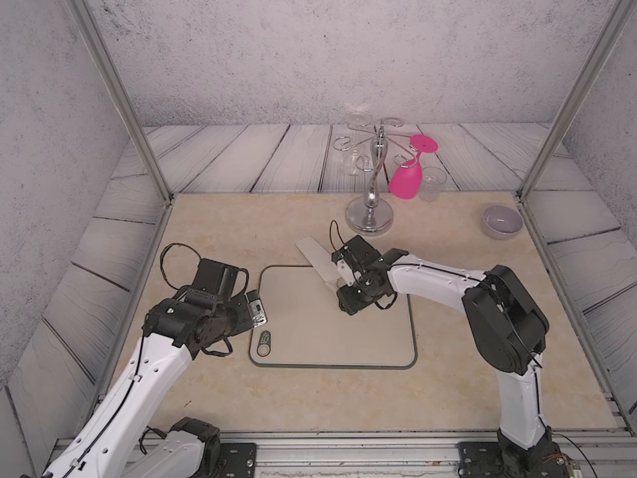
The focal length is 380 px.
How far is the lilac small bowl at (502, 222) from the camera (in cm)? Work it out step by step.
Endpoints: (480, 222), (524, 222)
True span ≈ 13.3 cm
Span in the image = 524 - 480 = 44 px
Distance = focal length * true span / span in the image = 380 * 13.3 / 44 = 114.9 cm
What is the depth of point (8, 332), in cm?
65.1
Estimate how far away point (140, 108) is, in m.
1.039
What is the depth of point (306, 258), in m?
1.069
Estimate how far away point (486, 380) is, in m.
0.850
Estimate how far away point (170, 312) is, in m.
0.528
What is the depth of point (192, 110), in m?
1.046
